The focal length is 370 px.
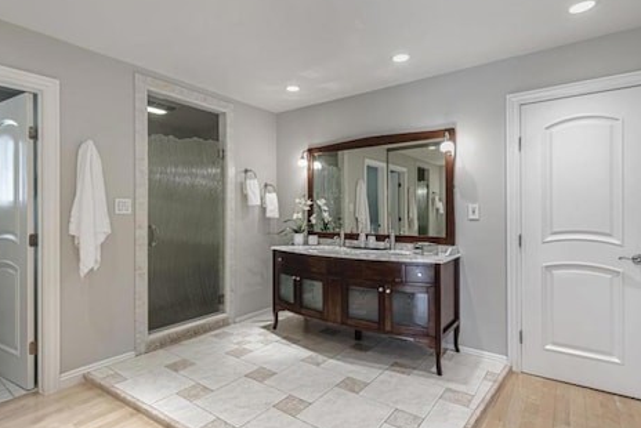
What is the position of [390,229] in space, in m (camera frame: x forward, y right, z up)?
(3.54, 0.67, -0.15)

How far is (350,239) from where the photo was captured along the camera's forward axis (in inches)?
151

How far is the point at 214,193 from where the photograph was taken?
149 inches

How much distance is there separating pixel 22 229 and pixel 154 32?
1.66 m

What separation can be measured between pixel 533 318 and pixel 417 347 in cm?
94

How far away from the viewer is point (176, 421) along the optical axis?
210cm

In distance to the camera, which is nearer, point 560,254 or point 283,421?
point 283,421

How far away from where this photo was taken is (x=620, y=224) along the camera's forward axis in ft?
8.21

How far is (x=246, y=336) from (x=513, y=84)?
3.15 m

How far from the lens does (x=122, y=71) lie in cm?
290

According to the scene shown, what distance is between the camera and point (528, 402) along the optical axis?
2.44 meters

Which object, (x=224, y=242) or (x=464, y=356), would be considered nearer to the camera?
(x=464, y=356)

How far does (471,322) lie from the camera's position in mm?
3076

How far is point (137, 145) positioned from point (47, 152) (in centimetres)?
67

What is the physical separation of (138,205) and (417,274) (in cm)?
232

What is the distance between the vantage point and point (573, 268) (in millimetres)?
2664

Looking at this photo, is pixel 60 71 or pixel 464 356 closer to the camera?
pixel 60 71

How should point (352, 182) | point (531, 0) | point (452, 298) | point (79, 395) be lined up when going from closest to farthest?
point (531, 0)
point (79, 395)
point (452, 298)
point (352, 182)

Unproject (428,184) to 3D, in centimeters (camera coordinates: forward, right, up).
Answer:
(327, 96, 26)

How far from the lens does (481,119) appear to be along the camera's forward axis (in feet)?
9.92

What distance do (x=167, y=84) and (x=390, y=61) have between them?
1.95 meters

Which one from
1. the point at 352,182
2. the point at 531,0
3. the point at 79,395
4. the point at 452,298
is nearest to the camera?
the point at 531,0

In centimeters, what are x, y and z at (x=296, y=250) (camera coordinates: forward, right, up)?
(349, -23, -35)
